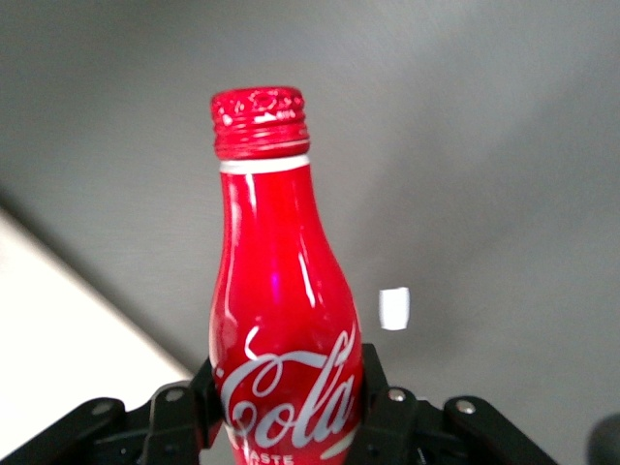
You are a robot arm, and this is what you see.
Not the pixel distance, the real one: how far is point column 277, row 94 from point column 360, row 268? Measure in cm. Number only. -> 16.9
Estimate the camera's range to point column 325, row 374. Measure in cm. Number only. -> 10.9
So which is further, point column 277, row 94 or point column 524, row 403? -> point column 524, row 403
